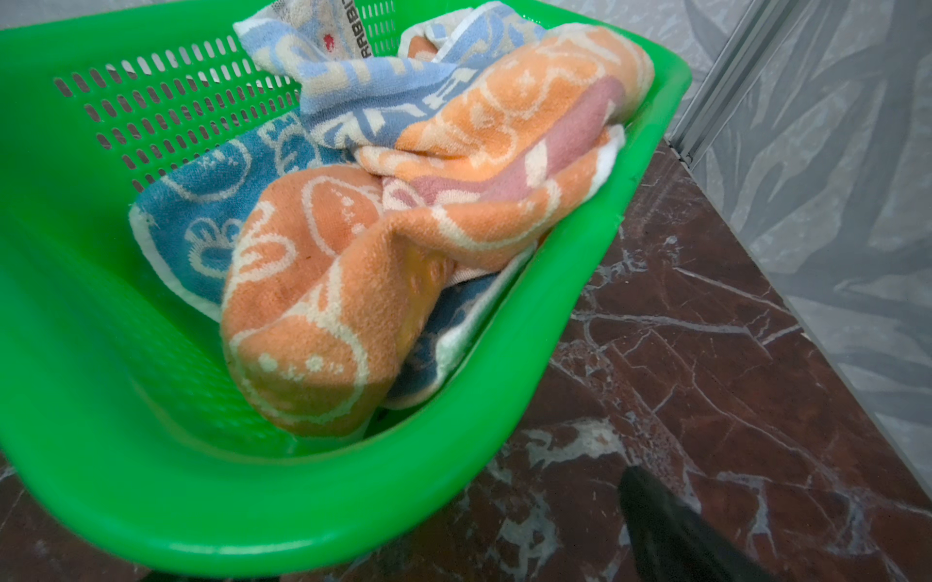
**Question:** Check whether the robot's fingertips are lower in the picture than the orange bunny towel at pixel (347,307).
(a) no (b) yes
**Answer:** b

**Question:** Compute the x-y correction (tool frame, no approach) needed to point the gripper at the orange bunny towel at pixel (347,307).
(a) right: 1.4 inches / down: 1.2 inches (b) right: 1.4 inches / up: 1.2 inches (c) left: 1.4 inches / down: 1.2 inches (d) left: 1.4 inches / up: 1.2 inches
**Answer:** d

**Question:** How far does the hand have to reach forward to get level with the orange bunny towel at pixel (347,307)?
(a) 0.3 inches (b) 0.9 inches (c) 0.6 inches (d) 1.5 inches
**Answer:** d

